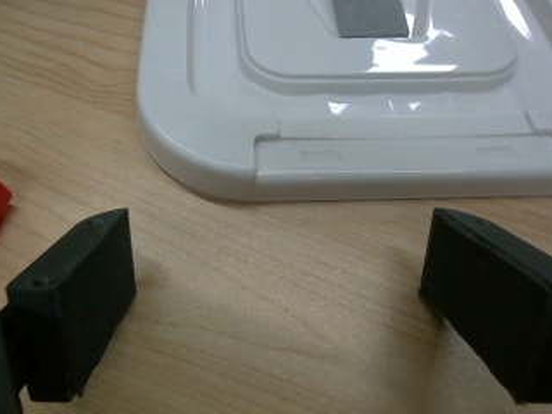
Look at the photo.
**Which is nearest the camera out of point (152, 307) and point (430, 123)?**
point (152, 307)

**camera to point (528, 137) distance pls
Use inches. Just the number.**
4.7

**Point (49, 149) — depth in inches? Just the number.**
4.7

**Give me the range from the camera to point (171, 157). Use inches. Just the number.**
4.3

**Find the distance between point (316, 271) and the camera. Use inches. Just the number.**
4.1

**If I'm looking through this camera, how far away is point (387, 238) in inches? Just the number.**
4.4

